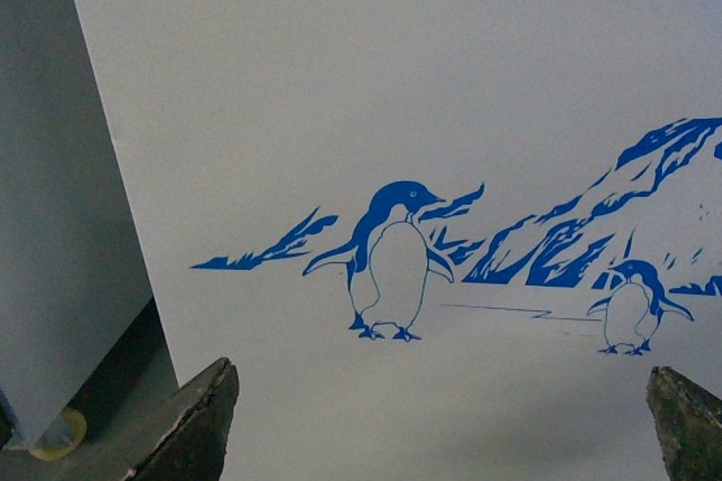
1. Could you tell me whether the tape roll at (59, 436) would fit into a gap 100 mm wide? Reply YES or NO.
YES.
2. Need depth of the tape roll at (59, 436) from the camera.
About 65.4 cm.
